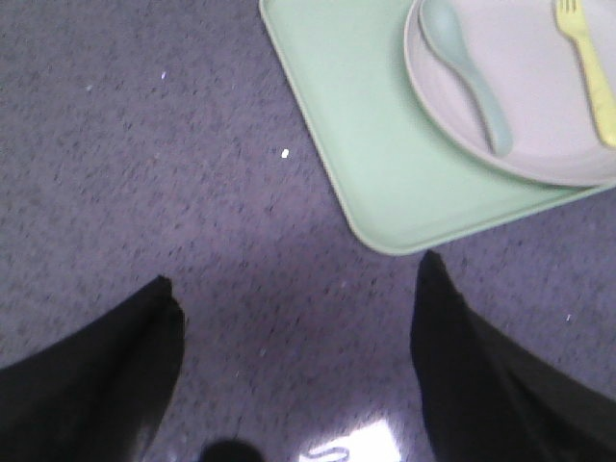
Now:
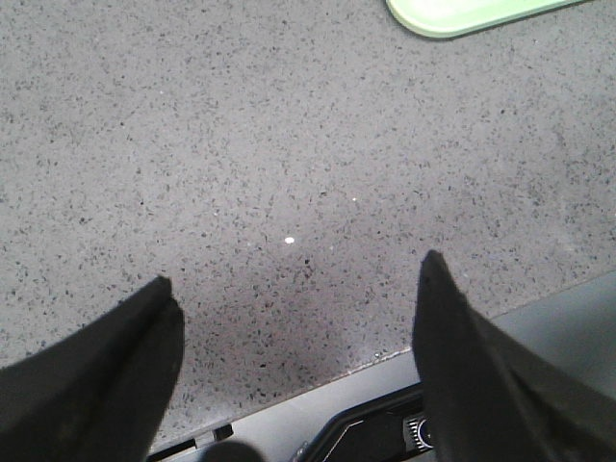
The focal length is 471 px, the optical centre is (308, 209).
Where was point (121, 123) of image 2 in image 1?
hidden
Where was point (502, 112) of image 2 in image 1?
hidden
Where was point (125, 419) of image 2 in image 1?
on the gripper
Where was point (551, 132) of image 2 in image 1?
hidden
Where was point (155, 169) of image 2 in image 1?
hidden
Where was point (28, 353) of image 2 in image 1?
out of view
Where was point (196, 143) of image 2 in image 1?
hidden
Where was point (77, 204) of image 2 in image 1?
hidden
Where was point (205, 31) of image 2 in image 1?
[178, 249]
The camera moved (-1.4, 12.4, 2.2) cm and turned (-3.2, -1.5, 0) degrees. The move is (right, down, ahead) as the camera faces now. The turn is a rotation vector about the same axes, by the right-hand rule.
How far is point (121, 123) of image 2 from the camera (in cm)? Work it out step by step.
Same point in image 1: hidden, so can't triangulate
Depth ~ 28.4 cm
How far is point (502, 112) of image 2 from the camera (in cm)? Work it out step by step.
Same point in image 1: hidden, so can't triangulate
Depth ~ 29.4 cm
